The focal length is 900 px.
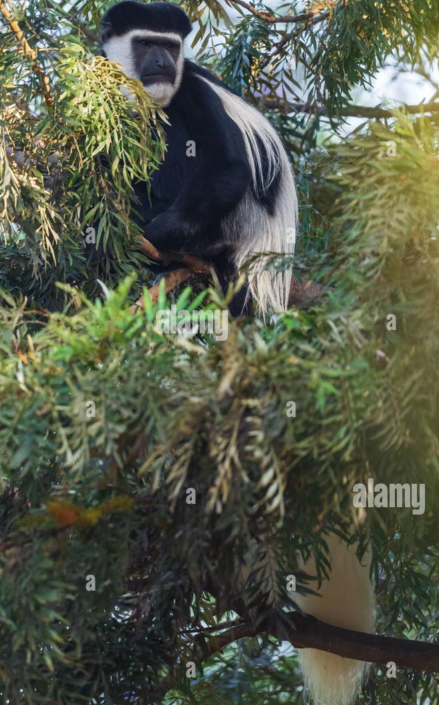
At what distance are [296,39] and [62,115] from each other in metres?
0.96

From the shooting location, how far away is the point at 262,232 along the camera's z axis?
91.8 inches

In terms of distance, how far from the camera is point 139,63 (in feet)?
7.24

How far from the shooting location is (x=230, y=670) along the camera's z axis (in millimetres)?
2487

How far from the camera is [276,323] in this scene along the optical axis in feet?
4.55

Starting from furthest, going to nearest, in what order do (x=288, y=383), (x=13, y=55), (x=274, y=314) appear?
1. (x=274, y=314)
2. (x=13, y=55)
3. (x=288, y=383)

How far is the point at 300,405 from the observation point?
107 cm

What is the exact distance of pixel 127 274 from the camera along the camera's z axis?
5.71 feet

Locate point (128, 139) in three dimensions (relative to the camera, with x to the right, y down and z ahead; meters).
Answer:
(-0.15, -0.36, 1.52)

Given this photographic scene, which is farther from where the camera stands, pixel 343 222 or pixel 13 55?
pixel 13 55

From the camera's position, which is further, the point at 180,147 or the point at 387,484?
the point at 180,147

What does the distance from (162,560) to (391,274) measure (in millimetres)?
536

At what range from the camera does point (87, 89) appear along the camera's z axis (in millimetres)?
1472

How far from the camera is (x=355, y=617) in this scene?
180cm

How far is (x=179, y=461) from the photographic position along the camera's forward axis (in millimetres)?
1050

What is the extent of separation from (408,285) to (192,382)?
0.29m

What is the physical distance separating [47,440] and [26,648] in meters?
0.27

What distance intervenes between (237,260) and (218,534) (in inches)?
44.5

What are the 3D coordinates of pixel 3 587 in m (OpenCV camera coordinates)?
(-0.26, 0.28, 1.07)

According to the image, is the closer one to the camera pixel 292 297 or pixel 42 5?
pixel 42 5

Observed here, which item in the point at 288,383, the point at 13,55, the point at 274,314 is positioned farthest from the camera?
the point at 274,314

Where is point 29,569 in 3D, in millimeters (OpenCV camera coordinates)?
(-226, 258, 1068)

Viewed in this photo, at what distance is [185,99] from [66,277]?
2.25 feet
